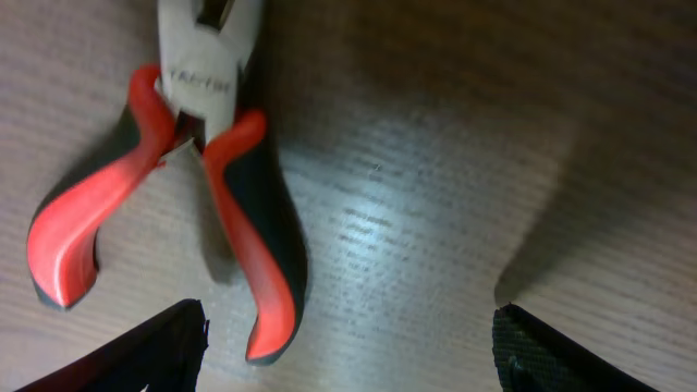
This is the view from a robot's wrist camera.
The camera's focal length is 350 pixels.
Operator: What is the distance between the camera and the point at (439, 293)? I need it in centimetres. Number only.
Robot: 10.0
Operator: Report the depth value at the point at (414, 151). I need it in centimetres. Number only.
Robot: 7.5
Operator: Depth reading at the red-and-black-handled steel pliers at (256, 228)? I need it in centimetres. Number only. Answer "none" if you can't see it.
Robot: 7.7
